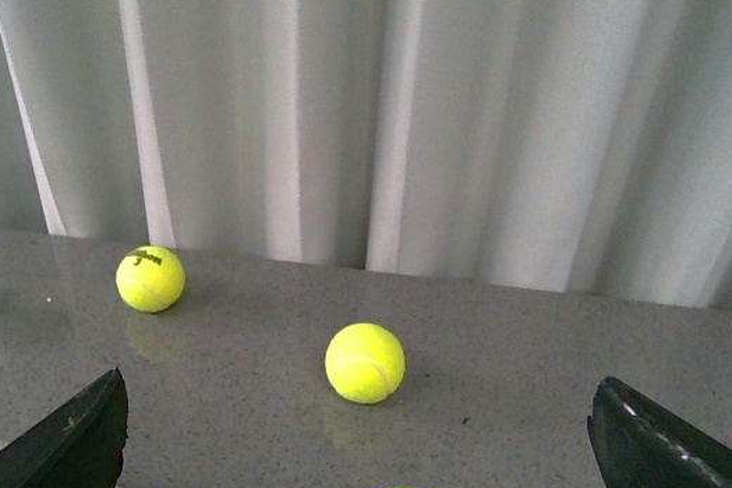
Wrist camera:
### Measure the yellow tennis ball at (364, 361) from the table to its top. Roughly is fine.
6 cm.

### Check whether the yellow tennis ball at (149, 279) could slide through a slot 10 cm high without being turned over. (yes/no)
Yes.

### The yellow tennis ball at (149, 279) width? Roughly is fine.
7 cm.

